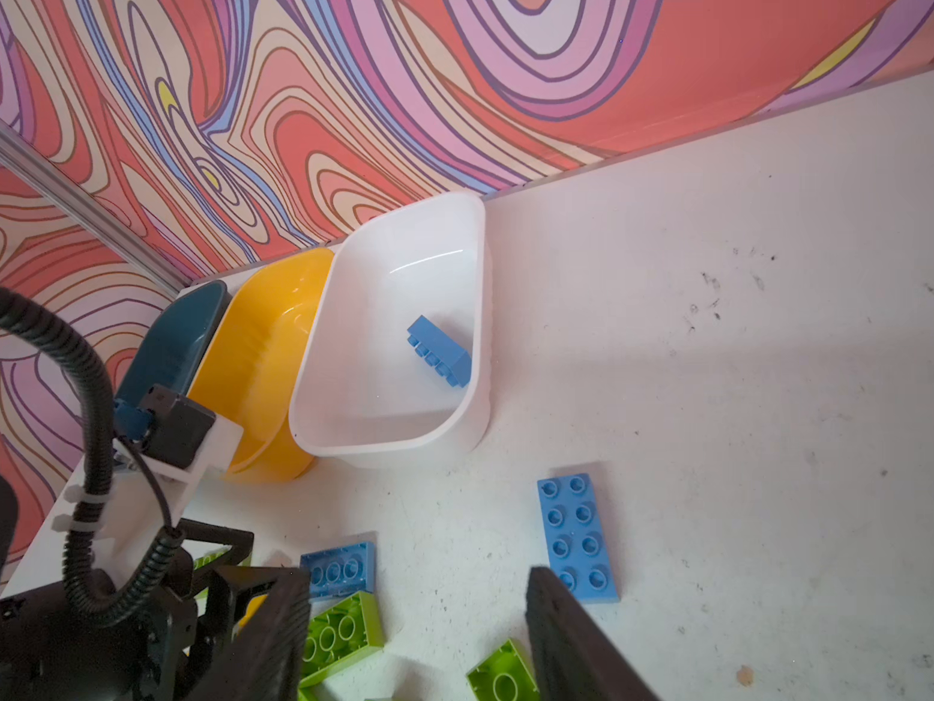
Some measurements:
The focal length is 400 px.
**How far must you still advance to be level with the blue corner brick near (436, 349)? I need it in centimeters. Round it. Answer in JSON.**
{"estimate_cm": 24}

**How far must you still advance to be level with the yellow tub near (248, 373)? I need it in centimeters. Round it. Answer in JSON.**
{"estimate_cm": 37}

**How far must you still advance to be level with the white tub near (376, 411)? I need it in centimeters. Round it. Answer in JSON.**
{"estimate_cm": 25}

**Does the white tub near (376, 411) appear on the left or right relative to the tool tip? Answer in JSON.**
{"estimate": "left"}

